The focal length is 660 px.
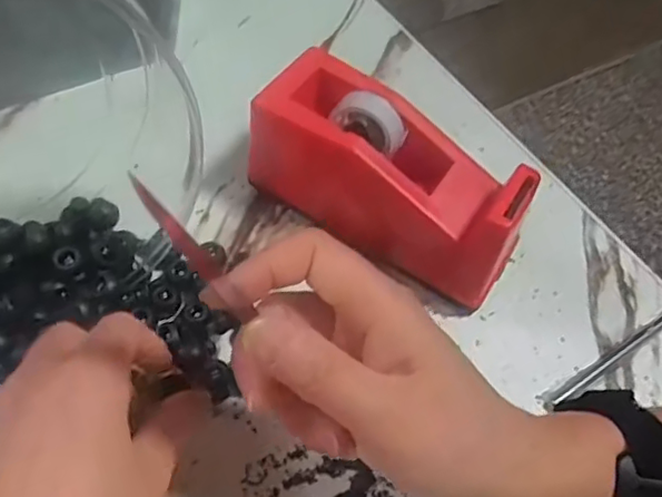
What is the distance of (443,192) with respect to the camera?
332 millimetres

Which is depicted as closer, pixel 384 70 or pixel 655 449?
pixel 655 449

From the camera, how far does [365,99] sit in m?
0.330

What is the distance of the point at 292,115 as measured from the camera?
1.091 feet

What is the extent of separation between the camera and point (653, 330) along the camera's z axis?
0.356m

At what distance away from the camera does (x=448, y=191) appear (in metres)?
0.333

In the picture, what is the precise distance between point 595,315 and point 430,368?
18.5cm

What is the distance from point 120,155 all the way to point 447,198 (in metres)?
0.188

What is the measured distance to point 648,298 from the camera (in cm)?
37.4

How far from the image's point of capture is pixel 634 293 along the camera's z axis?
1.235 ft

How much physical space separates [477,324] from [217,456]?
0.150 metres

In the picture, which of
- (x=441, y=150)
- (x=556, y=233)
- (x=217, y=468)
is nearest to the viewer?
(x=217, y=468)

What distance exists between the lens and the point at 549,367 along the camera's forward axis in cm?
34.3

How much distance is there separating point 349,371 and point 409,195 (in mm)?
138

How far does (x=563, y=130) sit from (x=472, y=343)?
113.6cm

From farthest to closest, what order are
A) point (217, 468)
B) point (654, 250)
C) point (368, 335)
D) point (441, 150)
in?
1. point (654, 250)
2. point (441, 150)
3. point (217, 468)
4. point (368, 335)

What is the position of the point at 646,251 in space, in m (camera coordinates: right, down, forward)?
(0.620, 0.005, 1.283)

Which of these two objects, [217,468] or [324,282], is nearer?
[324,282]

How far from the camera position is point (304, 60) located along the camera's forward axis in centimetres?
35.2

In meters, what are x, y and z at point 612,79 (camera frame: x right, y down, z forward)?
(0.613, -0.367, 1.427)

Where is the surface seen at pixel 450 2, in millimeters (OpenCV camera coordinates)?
(282, -580, 1561)

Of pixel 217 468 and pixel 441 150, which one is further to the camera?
pixel 441 150

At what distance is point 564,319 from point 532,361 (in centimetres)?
3.4
